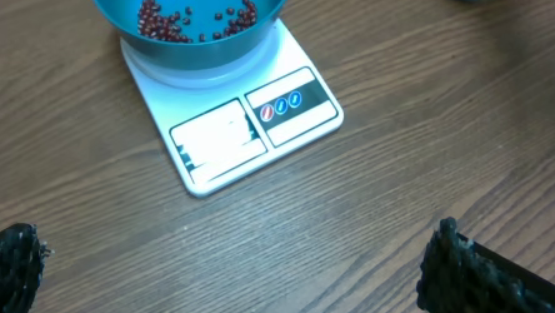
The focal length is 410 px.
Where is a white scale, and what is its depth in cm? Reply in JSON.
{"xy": [239, 112], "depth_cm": 35.6}
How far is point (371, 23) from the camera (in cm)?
43.1
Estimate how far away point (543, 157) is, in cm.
35.9
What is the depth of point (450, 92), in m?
0.390
